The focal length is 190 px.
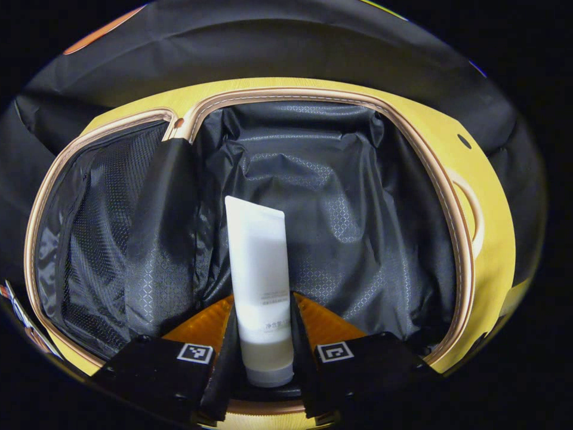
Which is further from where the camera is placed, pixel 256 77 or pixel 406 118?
pixel 256 77

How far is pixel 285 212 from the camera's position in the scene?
164mm

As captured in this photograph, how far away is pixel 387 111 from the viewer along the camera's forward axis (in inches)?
6.35

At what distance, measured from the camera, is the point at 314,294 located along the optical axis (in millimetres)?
143

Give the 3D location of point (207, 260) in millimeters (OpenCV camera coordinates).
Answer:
(-62, 41, 136)

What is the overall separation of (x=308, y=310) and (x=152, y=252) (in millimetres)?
108

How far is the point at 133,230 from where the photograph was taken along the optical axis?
92 millimetres

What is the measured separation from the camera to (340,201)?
0.172 m

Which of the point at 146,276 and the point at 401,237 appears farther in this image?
the point at 401,237

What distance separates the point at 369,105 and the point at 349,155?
0.249ft

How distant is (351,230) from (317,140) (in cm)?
11.7

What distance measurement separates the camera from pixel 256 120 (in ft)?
0.580

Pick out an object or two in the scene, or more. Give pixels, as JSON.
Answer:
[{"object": "suitcase", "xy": [459, 238]}, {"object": "handle", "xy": [474, 209]}]

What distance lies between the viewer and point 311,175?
17.8 cm

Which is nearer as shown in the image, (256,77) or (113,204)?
(113,204)

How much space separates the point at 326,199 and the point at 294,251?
6.2cm

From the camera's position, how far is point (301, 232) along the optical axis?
0.160 m

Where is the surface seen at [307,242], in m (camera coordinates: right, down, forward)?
(0.018, 0.027, 0.158)
